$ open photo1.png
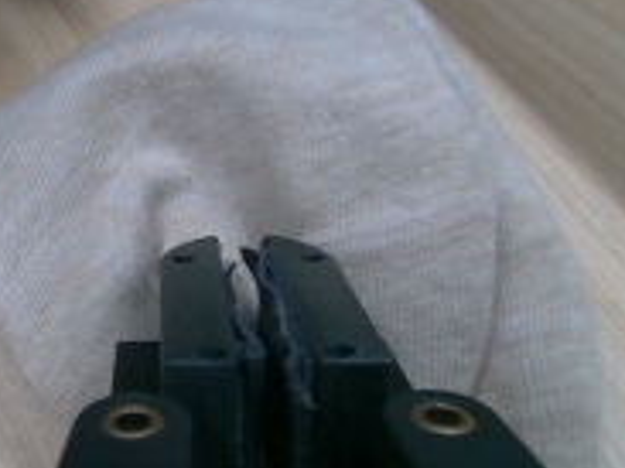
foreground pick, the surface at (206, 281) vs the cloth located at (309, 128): surface at (206, 281)
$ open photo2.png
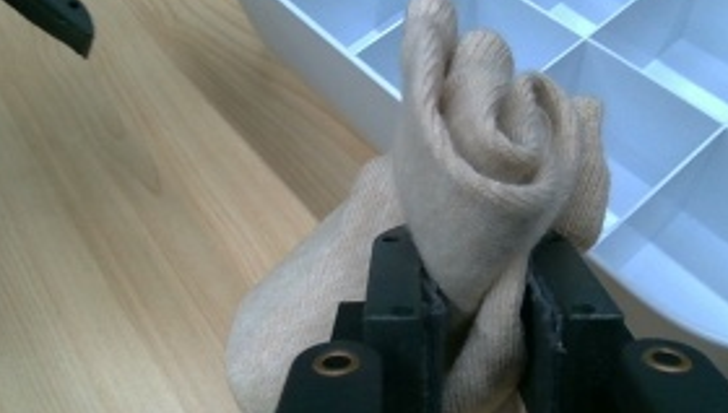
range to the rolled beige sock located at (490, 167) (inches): 2.8
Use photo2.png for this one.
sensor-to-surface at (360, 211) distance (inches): 3.7
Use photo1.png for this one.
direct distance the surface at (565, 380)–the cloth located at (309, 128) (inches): 1.8
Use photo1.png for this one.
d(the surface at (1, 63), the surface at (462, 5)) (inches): 3.8
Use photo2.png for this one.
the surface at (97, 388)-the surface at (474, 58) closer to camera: surface at (474, 58)
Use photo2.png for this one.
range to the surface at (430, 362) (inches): 2.8
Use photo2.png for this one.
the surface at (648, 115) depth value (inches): 8.2
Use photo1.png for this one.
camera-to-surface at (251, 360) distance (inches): 3.0
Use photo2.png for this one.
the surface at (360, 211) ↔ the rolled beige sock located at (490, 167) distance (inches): 1.2
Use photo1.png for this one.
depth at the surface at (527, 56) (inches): 6.3
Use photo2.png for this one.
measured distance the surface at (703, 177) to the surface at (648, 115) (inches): 1.2
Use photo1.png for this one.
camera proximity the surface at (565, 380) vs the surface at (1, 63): surface at (565, 380)
